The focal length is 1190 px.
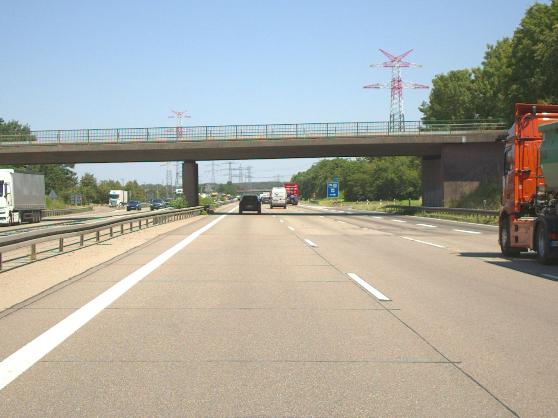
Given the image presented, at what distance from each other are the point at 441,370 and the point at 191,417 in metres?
3.10

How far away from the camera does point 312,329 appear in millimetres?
13552

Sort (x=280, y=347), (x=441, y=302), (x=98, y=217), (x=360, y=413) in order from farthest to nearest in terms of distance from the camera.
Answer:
(x=98, y=217) > (x=441, y=302) > (x=280, y=347) > (x=360, y=413)

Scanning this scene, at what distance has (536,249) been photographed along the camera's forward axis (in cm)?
2853

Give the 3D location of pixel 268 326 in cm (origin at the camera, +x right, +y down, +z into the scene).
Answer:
(-12, 135, 1391)

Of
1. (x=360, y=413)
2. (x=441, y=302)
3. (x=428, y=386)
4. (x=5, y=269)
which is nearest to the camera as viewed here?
(x=360, y=413)

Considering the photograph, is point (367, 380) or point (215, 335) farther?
point (215, 335)

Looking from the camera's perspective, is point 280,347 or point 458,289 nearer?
point 280,347

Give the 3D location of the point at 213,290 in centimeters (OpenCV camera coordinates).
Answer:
(-103, 128, 1900)

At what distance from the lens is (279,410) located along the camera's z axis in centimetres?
841

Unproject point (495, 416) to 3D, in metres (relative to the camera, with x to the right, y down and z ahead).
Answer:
(1.50, 1.43, 8.30)

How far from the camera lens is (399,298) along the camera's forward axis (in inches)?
699

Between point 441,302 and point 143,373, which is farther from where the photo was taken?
point 441,302

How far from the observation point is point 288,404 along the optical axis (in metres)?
8.74

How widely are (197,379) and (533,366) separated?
10.1ft

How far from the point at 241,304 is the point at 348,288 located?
3.44 m

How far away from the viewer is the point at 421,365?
1082cm

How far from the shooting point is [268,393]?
30.1 ft

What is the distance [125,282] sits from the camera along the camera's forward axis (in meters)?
20.5

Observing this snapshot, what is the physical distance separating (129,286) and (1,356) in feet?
27.8

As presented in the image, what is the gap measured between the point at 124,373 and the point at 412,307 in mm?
7035

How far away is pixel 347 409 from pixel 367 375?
1664 millimetres

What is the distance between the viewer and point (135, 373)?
10.3 m
